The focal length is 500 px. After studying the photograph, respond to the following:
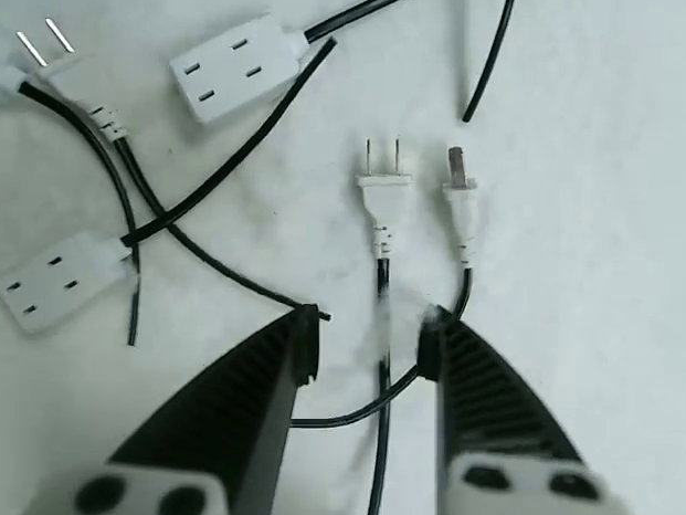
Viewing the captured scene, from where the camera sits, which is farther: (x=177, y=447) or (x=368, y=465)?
(x=368, y=465)

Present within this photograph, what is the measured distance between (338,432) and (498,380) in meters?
0.147

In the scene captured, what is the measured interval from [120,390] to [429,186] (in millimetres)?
172

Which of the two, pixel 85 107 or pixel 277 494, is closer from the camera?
pixel 85 107

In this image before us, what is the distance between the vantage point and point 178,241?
0.228m

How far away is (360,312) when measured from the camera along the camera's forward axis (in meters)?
0.229

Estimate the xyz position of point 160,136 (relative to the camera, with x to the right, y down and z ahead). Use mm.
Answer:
(-80, -53, 223)

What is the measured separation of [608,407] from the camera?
0.229 m

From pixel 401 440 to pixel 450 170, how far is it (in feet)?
0.418

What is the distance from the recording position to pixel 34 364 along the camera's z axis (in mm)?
238

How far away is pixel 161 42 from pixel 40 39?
0.053m

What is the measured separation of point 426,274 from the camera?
22.5 centimetres

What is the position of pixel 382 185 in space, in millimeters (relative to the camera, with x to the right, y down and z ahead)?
(17, -32, 217)

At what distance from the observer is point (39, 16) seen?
0.218 m

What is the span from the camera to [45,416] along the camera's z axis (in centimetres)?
24.1

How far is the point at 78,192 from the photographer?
0.745ft

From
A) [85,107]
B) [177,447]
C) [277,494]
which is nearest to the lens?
[177,447]

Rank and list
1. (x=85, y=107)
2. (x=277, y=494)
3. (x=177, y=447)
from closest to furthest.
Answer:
(x=177, y=447), (x=85, y=107), (x=277, y=494)

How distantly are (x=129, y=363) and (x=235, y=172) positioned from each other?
4.00 inches

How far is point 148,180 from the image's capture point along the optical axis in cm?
22.5

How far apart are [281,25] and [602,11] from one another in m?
0.136

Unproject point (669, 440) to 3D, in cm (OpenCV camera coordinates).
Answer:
(15.4, 8.6, 22.9)

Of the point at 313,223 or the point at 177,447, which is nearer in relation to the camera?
the point at 177,447
